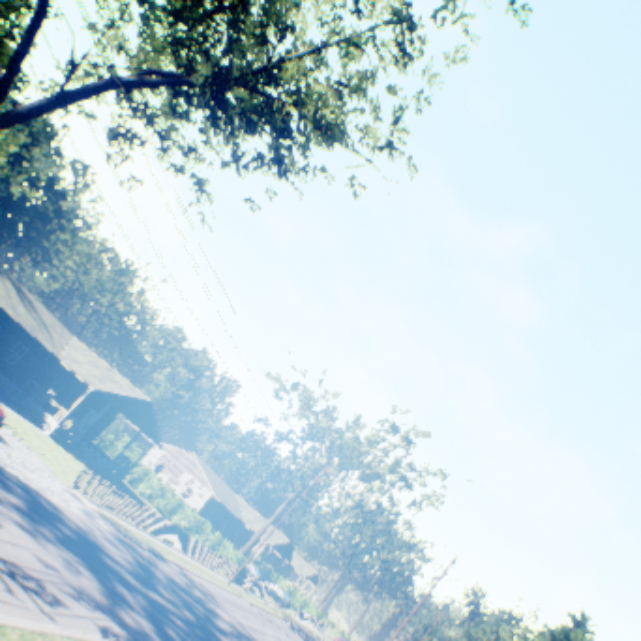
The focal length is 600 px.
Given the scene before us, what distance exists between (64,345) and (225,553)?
2171 centimetres

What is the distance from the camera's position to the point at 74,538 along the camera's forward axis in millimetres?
19404

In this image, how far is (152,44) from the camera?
22.4 metres

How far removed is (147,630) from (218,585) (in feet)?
75.3

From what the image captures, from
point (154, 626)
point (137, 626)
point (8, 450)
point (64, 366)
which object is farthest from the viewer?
point (64, 366)

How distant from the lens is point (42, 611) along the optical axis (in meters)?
11.7

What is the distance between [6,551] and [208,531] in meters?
39.4

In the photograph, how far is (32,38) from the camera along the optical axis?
2036 cm

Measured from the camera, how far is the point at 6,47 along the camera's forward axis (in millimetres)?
21017

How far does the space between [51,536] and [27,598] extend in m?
6.14

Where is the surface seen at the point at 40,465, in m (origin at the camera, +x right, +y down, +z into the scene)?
(-13.44, 7.07, 27.13)

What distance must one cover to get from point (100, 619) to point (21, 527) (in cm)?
386

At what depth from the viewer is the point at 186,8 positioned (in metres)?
17.9

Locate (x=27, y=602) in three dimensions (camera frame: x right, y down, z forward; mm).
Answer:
(-6265, 6022, 11569)

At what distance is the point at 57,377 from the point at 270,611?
87.4ft

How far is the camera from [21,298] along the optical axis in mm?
42541

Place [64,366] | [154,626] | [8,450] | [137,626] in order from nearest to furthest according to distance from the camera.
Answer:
1. [137,626]
2. [154,626]
3. [8,450]
4. [64,366]

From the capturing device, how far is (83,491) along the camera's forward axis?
2855 centimetres

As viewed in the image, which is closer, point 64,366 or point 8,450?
point 8,450

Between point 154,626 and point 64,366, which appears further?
point 64,366

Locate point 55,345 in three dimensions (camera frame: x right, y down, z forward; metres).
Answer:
(-19.56, 2.21, 43.29)

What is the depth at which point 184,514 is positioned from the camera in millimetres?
51577
